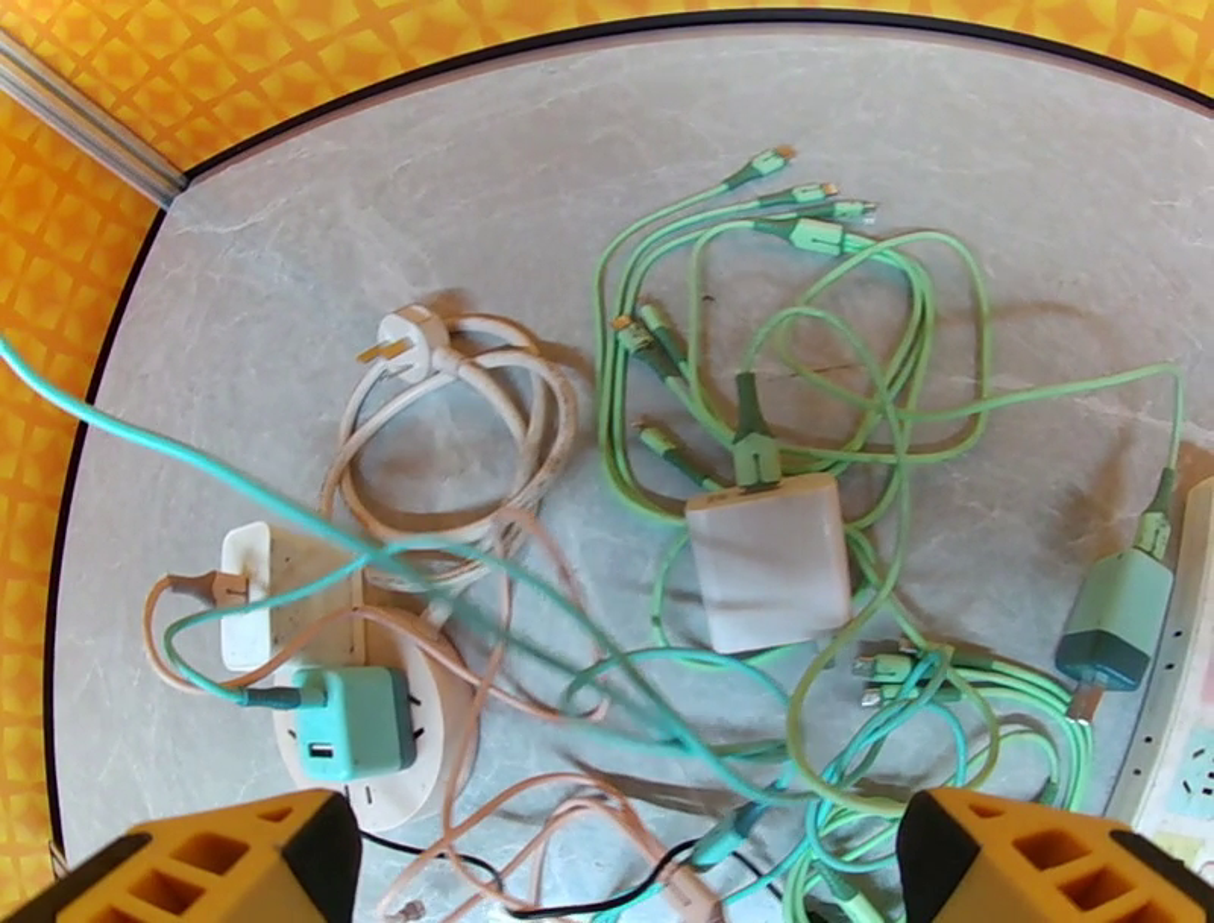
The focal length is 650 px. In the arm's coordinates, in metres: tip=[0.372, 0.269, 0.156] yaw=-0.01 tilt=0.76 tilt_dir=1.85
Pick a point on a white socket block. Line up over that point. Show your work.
White socket block: at (768, 553)
Going straight down, the gripper lands at: (742, 719)
Error right in the picture ≈ 0.013 m
Error up in the picture ≈ 0.056 m
Picture right, in the arm's axes = (cos(yaw), sin(yaw)) = (cos(-0.01), sin(-0.01)) = (1.000, -0.010)
Picture up, in the arm's axes = (-sin(yaw), cos(yaw)) = (0.010, 1.000)
Move = error right × picture right + error up × picture up = 0.013 × (1.000, -0.010) + 0.056 × (0.010, 1.000) = (0.014, 0.056) m
Target = tip + move = (0.372, 0.269) + (0.014, 0.056) = (0.386, 0.325) m
Distance to move = √(0.014² + 0.056²) = 0.058 m
Already lined up (within 0.02 m)? 0.058 ≥ 0.02, so no
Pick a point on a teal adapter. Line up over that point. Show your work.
Teal adapter: at (355, 735)
Going straight down, the gripper lands at: (742, 719)
Error right in the picture ≈ -0.123 m
Error up in the picture ≈ -0.005 m
Picture right, in the arm's axes = (cos(yaw), sin(yaw)) = (cos(-0.01), sin(-0.01)) = (1.000, -0.010)
Picture up, in the arm's axes = (-sin(yaw), cos(yaw)) = (0.010, 1.000)
Move = error right × picture right + error up × picture up = -0.123 × (1.000, -0.010) + (-0.005) × (0.010, 1.000) = (-0.123, -0.004) m
Target = tip + move = (0.372, 0.269) + (-0.123, -0.004) = (0.249, 0.265) m
Distance to move = √((-0.123)² + (-0.004)²) = 0.123 m
Already lined up (within 0.02 m)? 0.123 ≥ 0.02, so no
